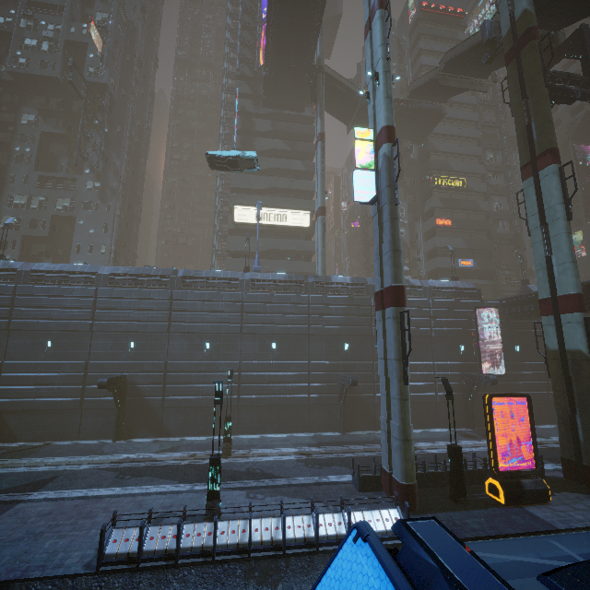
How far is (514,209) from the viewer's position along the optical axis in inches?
1775

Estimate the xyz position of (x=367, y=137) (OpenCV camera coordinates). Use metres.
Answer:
(4.12, -8.96, 16.81)

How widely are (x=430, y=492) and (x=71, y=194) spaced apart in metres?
50.0

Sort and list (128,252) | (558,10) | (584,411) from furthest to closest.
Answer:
(128,252), (558,10), (584,411)

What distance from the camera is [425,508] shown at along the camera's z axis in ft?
43.8

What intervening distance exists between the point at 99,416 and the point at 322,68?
42551 mm

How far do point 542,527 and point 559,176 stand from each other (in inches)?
723

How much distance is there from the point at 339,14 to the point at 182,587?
7596 centimetres

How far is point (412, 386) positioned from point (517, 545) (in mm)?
15873

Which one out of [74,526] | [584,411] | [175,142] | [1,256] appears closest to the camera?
[74,526]

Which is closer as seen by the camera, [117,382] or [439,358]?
[117,382]

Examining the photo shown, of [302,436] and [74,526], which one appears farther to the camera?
[302,436]

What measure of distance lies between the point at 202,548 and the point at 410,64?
65.1 metres

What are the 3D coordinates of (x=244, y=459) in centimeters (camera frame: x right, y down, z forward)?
(-324, 1062, 1903)

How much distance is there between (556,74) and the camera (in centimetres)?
2073

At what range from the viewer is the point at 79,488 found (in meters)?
15.0

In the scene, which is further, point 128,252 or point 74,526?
point 128,252

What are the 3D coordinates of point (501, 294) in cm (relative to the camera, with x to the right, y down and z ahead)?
(2944, -7, 4216)

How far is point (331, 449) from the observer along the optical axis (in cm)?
2116

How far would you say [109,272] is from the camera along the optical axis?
1001 inches

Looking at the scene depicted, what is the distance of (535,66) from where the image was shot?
19109mm

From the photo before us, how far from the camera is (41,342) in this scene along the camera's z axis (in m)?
23.5

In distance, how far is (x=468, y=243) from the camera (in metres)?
41.8
